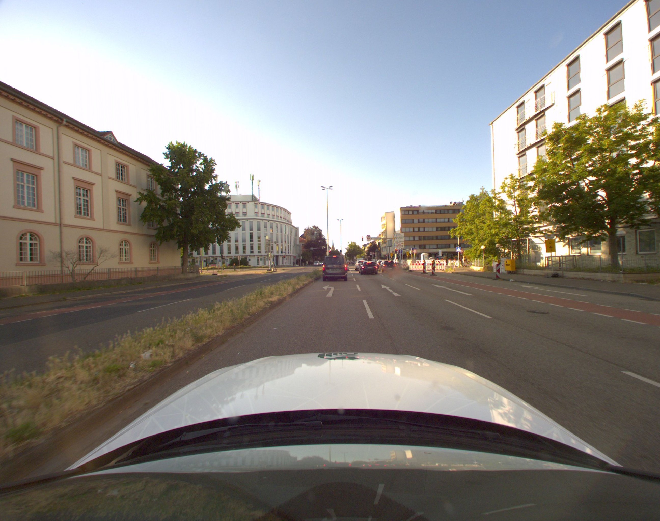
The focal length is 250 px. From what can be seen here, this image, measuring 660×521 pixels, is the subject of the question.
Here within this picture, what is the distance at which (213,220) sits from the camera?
2691cm

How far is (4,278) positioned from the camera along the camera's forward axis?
15.6 meters

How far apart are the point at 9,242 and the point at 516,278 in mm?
34093

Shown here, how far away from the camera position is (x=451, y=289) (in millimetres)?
12274

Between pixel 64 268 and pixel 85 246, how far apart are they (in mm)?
2527

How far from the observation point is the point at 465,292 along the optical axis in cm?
1083

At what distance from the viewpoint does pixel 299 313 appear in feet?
23.7

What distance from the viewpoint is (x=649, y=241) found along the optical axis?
54.2 feet

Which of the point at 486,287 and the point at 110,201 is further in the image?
the point at 110,201

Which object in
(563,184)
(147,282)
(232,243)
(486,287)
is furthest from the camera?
(232,243)

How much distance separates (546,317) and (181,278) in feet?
95.4

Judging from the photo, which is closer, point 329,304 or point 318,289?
point 329,304

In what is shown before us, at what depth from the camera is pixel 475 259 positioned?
29.3 meters

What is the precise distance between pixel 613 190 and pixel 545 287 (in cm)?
579

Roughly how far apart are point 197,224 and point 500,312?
87.5 ft

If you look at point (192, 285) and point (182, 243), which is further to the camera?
point (182, 243)

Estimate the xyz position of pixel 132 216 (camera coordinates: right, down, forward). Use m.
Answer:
(-20.66, -4.31, 25.25)

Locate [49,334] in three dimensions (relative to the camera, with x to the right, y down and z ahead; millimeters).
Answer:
(-6542, 1709, 5664)

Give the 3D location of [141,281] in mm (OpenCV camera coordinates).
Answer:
(-16469, 1941, 21105)

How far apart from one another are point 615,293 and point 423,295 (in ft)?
27.9

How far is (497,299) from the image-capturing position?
9029mm

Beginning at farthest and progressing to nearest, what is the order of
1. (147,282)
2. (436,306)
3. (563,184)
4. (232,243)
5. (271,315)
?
(232,243), (147,282), (563,184), (436,306), (271,315)

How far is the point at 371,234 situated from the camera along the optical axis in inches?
1729
